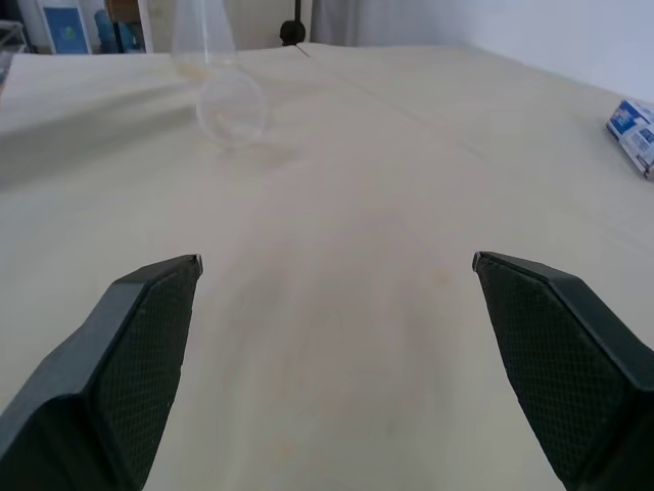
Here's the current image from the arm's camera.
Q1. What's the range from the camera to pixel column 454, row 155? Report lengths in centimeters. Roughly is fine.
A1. 38 cm

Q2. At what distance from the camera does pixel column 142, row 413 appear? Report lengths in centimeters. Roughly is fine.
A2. 7 cm

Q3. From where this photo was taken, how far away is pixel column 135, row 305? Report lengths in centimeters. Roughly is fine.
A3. 7 cm

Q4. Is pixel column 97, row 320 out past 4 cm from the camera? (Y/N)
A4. Y

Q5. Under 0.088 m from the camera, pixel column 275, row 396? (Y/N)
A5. N

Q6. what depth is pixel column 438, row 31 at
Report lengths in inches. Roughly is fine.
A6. 36 in

